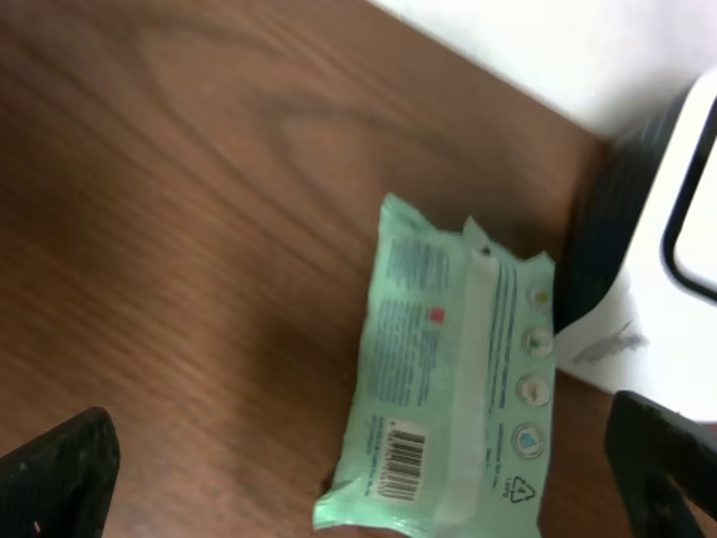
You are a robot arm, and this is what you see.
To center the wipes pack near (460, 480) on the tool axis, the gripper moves 4 cm right and 8 cm down.
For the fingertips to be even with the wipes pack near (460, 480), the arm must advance 7 cm.
